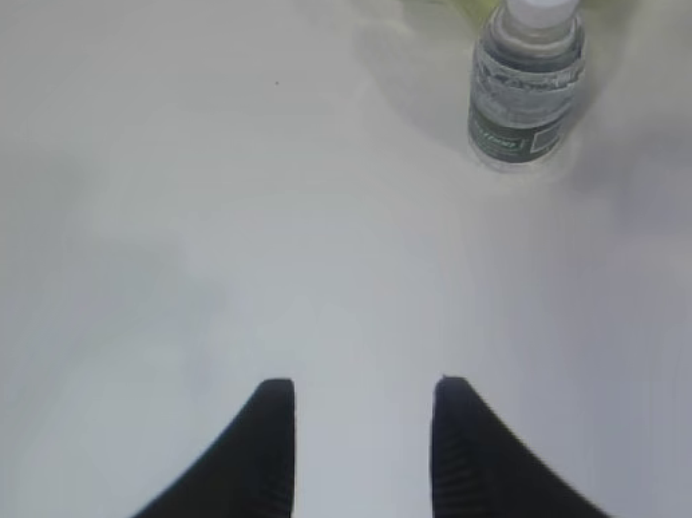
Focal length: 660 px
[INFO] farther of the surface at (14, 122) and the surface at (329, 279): The surface at (14, 122)
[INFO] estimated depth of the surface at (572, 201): 43 centimetres
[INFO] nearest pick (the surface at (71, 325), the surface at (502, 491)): The surface at (502, 491)
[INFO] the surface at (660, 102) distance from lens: 44 centimetres
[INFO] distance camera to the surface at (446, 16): 48 centimetres
